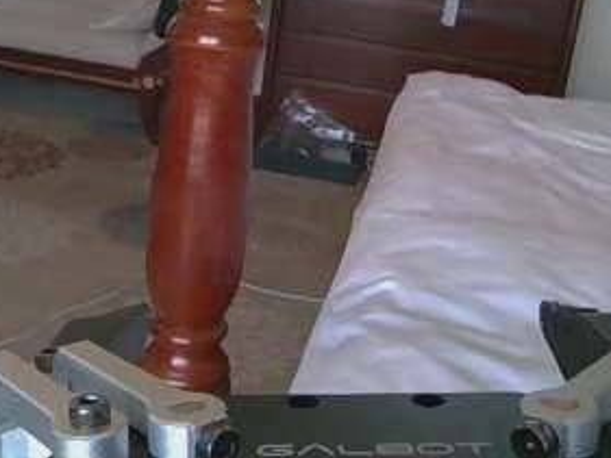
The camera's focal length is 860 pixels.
The distance from the camera to the spot at [316, 185] is 3.10 metres.
The straight-line distance between the spot at [16, 81] and the spot at [281, 276] is 2.12 metres.
Of the spot at [33, 94] and the spot at [281, 276], the one nearer the lens is the spot at [281, 276].
The camera sees the spot at [40, 37] at a depth of 3.20 metres.
The distance from the spot at [207, 335] to the spot at [316, 185] is 2.26 metres.
